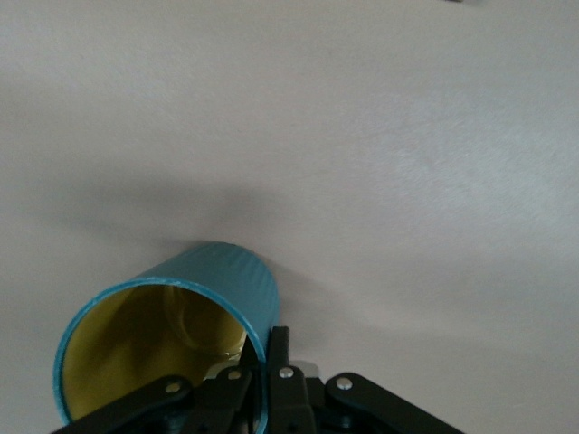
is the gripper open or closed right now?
it looks closed, with its fingertips pinched together at the rim.
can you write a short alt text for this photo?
a black robot gripper at the rim of a blue cup with a yellow inside, against a plain pale surface.
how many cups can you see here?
there's just one cup.
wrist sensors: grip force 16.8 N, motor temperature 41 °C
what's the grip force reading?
16.8 N
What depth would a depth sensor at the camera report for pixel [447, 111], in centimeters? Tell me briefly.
The camera depth at pixel [447, 111] is 20.1 cm.
